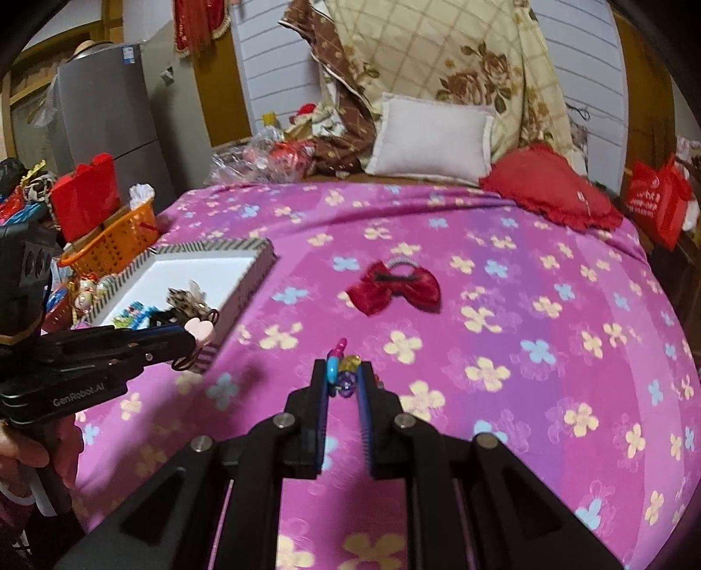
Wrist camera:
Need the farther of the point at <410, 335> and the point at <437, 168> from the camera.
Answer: The point at <437, 168>.
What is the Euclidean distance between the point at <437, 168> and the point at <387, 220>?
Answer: Approximately 40.7 cm.
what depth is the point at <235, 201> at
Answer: Approximately 71.2 cm.
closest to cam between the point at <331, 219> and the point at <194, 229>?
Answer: The point at <331, 219>.
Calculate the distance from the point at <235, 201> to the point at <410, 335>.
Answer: Approximately 66.7 cm.
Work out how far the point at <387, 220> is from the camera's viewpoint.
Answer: Approximately 47.2 cm.
